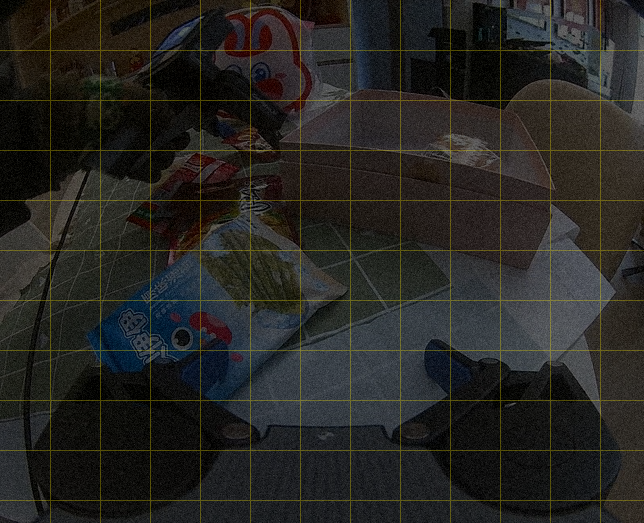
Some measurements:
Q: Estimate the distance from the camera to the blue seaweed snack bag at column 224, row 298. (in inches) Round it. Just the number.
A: 6
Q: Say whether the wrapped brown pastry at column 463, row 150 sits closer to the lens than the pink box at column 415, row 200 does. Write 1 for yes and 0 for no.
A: 0
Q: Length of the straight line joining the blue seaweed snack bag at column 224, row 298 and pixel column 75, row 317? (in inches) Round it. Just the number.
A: 6
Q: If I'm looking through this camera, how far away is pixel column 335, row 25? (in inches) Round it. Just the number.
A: 43
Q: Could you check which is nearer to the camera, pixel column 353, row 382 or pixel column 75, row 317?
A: pixel column 353, row 382
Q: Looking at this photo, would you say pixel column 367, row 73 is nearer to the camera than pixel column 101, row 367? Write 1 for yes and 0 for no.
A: 0
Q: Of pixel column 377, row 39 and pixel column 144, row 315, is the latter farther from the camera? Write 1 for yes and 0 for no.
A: 0
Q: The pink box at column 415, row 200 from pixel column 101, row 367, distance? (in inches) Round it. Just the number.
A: 8
